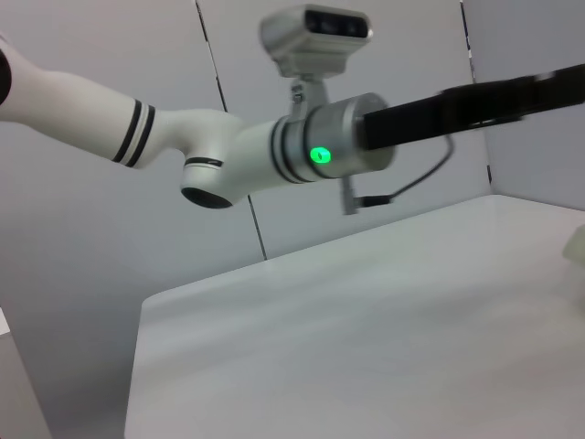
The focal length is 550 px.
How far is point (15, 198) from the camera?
31.49 inches

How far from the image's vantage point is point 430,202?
94.8 cm

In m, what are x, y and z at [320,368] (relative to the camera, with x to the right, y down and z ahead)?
(0.019, 0.132, 0.497)

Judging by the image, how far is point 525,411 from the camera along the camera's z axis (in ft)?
1.227

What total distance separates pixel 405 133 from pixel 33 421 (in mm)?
794

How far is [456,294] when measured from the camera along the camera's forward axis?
58.5 cm

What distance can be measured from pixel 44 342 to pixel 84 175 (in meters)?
0.264

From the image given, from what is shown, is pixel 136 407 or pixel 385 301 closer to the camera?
pixel 136 407

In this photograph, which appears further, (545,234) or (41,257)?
(41,257)

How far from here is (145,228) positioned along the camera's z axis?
0.850 meters

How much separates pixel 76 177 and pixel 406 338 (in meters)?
0.547

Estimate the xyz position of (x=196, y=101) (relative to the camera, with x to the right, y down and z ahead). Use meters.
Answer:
(-0.151, -0.178, 0.825)

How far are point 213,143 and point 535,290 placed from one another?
0.345 metres

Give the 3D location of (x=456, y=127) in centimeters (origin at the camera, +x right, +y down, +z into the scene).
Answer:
(10.9, -6.4, 38.3)

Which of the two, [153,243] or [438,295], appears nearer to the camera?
[438,295]

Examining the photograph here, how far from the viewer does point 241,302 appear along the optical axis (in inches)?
28.23

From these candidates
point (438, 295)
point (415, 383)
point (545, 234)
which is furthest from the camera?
point (545, 234)

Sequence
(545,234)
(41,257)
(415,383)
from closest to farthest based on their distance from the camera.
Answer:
(415,383), (545,234), (41,257)

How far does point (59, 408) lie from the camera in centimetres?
87.3

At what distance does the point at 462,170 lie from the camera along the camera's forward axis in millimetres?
950

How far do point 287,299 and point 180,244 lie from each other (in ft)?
0.836

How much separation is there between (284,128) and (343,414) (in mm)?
235

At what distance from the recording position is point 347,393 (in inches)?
17.52
